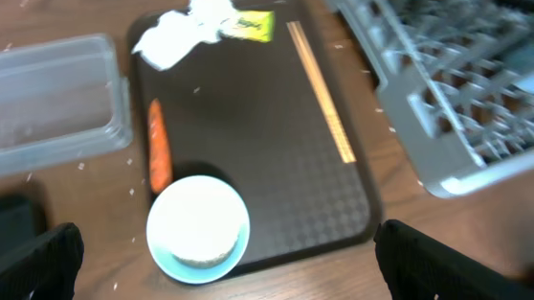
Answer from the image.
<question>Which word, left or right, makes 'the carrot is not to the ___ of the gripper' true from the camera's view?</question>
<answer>right</answer>
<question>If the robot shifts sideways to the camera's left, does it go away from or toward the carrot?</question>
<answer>toward</answer>
